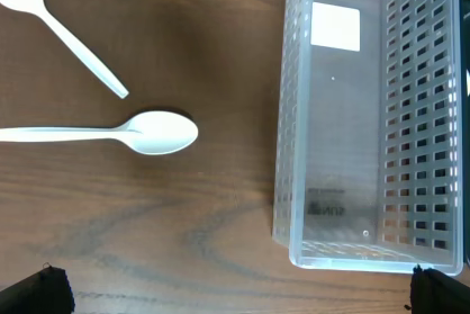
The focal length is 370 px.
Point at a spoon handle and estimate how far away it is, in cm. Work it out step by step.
Pixel: (84, 55)
Edge pixels: (42, 12), (126, 96)
Apparent size = sqrt((126 - 42)**2 + (96 - 12)**2) = 119 px
Actual size ~ 10.0 cm
Distance from the camera = focal length * actual size / apparent size = 370 * 10.0 / 119 = 31.1 cm
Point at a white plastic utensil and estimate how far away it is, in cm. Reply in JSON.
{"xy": [157, 132], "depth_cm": 31.0}
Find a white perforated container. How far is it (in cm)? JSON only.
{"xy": [367, 205], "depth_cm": 34.5}
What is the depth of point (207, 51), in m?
0.336
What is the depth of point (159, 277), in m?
0.301
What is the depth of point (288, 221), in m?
0.274
